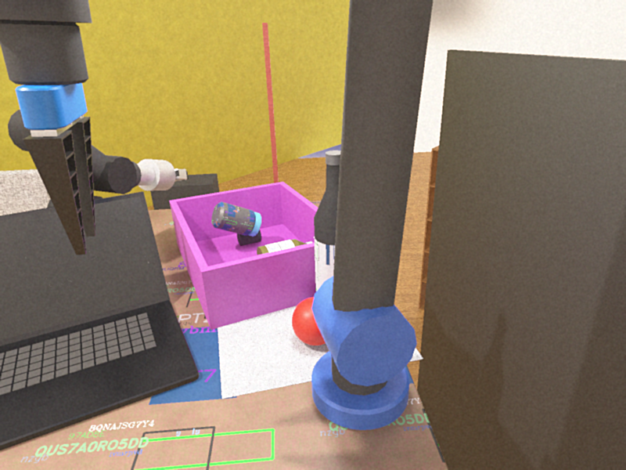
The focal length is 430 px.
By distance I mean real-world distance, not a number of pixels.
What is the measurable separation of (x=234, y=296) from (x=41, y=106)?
0.489 metres

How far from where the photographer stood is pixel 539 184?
823 mm

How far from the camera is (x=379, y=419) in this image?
1.841 feet

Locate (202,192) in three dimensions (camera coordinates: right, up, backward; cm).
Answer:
(-64.4, 24.8, -250.5)

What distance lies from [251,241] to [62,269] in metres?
0.423

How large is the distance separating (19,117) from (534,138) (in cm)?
97.1

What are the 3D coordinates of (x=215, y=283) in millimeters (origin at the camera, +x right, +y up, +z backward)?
(-169, -85, -748)

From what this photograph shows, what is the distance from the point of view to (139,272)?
836 mm

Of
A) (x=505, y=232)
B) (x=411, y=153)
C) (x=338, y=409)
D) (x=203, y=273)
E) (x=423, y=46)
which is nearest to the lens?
(x=423, y=46)

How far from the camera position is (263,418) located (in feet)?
1.947

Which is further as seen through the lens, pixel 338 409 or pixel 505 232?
pixel 505 232

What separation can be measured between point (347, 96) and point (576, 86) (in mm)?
480

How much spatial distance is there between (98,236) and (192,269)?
18.3cm

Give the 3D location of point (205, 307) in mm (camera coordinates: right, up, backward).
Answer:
(-197, -132, -787)

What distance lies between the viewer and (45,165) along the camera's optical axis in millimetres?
359

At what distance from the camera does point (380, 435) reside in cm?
56.2

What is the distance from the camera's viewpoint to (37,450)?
0.559 meters

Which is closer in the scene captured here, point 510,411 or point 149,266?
point 149,266

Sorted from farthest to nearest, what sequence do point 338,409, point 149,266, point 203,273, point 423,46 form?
point 149,266 > point 203,273 > point 338,409 > point 423,46

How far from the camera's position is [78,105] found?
0.397 m

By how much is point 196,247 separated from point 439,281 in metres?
0.884

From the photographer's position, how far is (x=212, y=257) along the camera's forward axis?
103.3 cm
